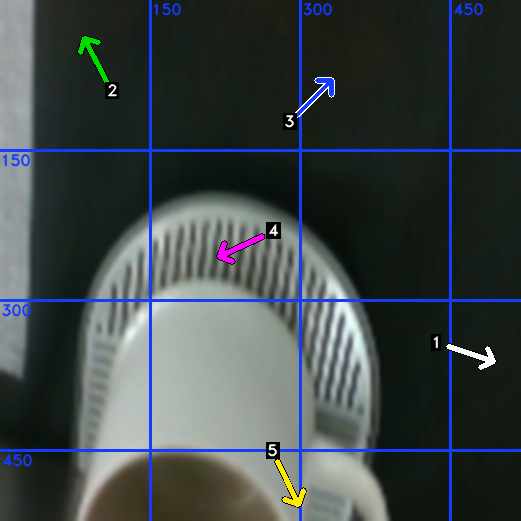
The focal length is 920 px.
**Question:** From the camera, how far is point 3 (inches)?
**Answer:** 16.5

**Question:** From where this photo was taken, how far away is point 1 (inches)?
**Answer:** 18.0

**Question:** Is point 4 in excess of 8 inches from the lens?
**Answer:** Yes.

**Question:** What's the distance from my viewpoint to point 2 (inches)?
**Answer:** 16.7

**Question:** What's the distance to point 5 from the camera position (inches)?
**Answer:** 14.9

